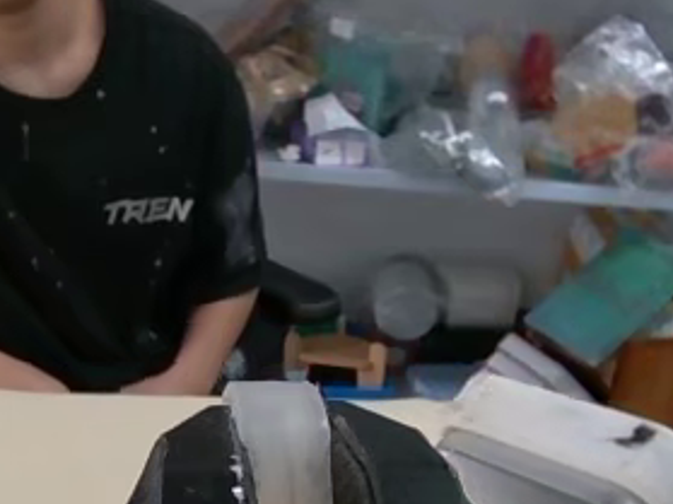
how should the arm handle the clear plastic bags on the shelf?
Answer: Pinch gently, avoid snagging or tearing
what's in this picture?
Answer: A person sits at a pale table with the gripper in the foreground and a cluttered shelf of bags and assorted items behind.
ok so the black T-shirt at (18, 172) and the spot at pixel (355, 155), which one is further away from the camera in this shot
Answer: The spot at pixel (355, 155)
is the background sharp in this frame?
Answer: No, the shelf and the items behind the table look soft and blurry.
